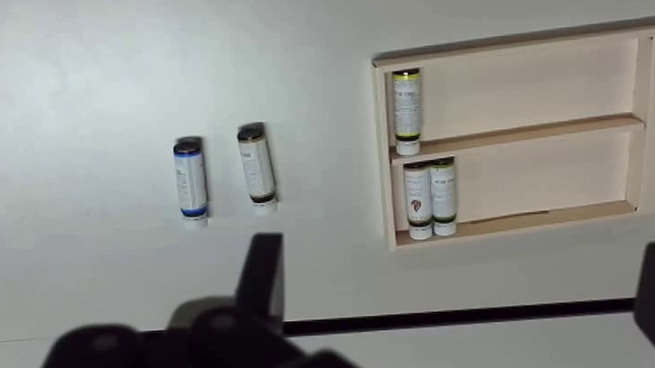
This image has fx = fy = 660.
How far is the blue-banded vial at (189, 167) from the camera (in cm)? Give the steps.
Actual size ≈ 7.4 cm
Edges: (187, 137), (195, 219)
Apparent size = √((195 - 187)² + (219 - 137)²) = 82 px
Depth = focal length × actual size / apparent size = 660 × 7.4 / 82 = 59.6 cm
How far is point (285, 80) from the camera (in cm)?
57.9
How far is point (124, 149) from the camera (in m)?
0.579
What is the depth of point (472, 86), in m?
0.603
